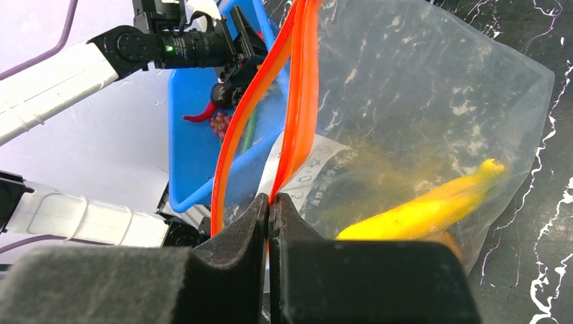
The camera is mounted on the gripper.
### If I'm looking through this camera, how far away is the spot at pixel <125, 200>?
75.0 centimetres

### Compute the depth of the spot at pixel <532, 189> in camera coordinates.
29.9 centimetres

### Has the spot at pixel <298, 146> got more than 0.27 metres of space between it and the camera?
no

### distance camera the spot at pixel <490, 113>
30.9 centimetres

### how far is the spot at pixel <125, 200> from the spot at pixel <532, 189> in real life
80.9 centimetres

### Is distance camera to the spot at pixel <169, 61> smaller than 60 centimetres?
yes

